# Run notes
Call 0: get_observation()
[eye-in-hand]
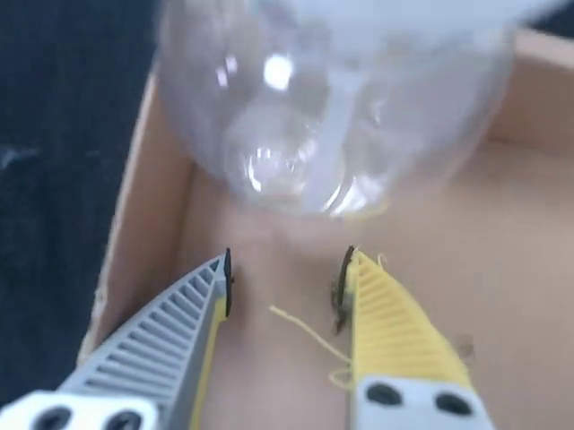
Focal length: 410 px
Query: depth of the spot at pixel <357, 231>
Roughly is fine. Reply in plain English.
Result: Depth: 13 cm.
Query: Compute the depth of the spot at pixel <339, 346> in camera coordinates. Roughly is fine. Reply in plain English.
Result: Around 13 cm.
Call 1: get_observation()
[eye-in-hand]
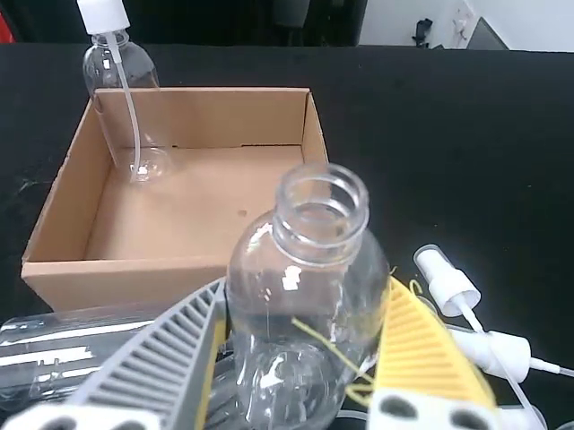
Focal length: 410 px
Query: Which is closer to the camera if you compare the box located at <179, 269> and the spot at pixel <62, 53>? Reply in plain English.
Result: The box located at <179, 269>, it seems.
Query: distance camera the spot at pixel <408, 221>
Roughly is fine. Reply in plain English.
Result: It's 30 cm away.
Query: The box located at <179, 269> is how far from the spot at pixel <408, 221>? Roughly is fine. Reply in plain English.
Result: Approximately 17 cm.
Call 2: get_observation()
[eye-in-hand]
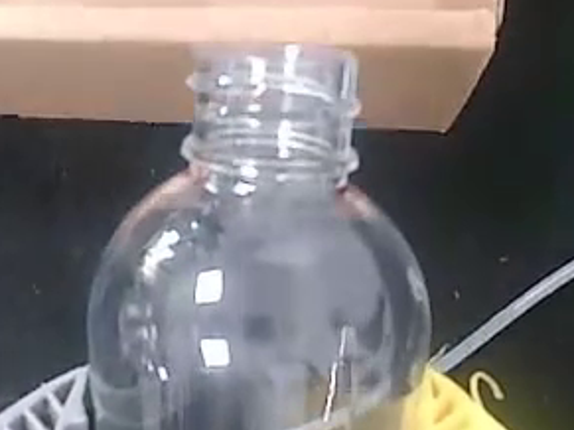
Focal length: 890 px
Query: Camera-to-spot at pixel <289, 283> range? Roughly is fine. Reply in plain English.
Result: Estimated at 10 cm.
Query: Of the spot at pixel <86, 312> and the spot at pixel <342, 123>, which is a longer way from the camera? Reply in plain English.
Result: The spot at pixel <86, 312> is the more distant one.
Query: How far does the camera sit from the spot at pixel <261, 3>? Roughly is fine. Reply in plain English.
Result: I'd estimate 23 cm.
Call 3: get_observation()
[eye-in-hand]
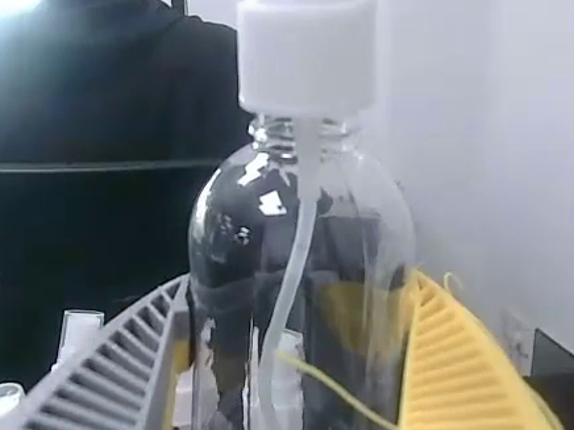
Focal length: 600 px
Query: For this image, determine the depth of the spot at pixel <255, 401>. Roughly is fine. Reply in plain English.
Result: I'd say 11 cm.
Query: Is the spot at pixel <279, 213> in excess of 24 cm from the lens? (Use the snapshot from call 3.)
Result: No
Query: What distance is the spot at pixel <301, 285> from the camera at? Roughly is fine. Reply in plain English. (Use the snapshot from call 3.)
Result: The spot at pixel <301, 285> sits about 10 cm away.
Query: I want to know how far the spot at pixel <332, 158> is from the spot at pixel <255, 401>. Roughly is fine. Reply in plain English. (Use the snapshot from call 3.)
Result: They're about 5 cm apart.
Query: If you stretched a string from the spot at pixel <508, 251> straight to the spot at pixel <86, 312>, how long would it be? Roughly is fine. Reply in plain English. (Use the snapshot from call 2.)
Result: Close to 10 cm.
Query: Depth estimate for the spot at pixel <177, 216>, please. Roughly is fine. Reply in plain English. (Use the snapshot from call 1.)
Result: I'd say 29 cm.
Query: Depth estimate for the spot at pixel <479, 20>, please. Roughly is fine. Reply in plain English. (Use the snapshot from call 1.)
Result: Looks like 118 cm.
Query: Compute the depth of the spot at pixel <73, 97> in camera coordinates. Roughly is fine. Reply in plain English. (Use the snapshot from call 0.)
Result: I'd say 13 cm.
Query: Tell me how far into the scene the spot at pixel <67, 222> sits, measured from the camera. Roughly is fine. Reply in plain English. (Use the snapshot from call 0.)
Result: Looks like 13 cm.
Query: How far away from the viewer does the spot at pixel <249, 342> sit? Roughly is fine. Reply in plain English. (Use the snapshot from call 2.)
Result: 10 cm from the camera.
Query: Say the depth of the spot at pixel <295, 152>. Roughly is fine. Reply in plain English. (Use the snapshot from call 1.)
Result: Somewhere near 33 cm.
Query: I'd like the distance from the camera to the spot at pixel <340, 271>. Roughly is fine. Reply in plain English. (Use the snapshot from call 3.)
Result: 10 cm from the camera.
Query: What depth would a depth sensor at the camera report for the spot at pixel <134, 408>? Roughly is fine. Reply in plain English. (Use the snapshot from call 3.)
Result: The spot at pixel <134, 408> sits about 9 cm away.
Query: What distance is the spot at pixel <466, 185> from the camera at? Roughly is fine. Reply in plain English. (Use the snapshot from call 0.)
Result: 13 cm or so.
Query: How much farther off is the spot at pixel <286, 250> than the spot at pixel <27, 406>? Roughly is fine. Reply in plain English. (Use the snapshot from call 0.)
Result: Estimated 6 cm.
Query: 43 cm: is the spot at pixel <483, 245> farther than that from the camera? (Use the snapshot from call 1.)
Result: No
